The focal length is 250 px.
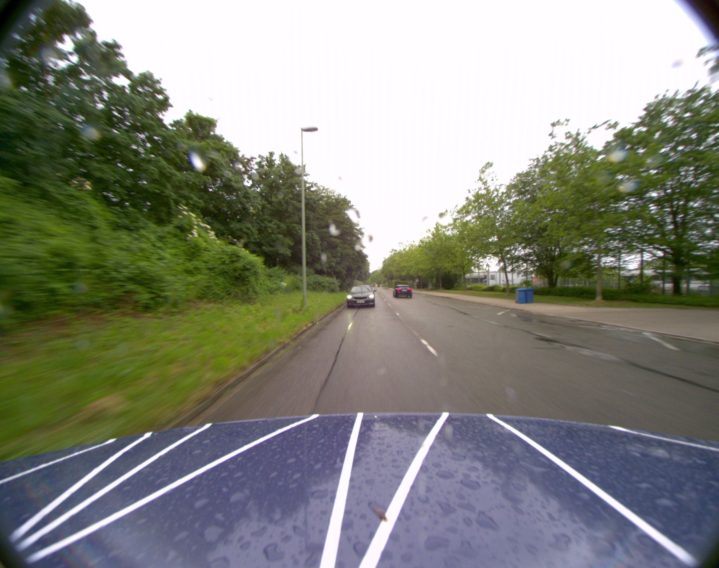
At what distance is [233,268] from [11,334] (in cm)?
763

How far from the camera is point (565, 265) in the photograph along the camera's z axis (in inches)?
700

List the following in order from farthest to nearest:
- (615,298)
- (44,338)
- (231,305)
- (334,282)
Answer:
(334,282), (615,298), (231,305), (44,338)

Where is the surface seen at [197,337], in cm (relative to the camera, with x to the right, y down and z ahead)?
(-414, 129, 639)

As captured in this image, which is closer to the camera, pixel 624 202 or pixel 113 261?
pixel 113 261

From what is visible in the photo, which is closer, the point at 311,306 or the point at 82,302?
the point at 82,302

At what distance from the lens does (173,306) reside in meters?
8.43

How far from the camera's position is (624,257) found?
1747 cm

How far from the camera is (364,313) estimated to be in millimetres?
14071

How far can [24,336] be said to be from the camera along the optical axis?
4.95m

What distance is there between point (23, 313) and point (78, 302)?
1.08 m

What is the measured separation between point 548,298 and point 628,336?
13.8 m

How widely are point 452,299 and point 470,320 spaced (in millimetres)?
14553

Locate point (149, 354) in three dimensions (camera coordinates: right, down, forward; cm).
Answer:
(-393, 127, 471)

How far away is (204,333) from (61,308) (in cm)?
311

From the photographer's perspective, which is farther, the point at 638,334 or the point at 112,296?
the point at 638,334

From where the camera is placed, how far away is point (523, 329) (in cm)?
886

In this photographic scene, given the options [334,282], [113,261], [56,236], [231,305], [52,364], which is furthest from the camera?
[334,282]

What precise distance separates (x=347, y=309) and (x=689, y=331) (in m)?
14.1

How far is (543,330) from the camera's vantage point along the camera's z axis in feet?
28.2

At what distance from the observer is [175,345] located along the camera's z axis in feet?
17.7

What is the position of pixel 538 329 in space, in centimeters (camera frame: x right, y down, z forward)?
(617, 148, 877)

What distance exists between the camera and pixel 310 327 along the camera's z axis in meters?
9.46
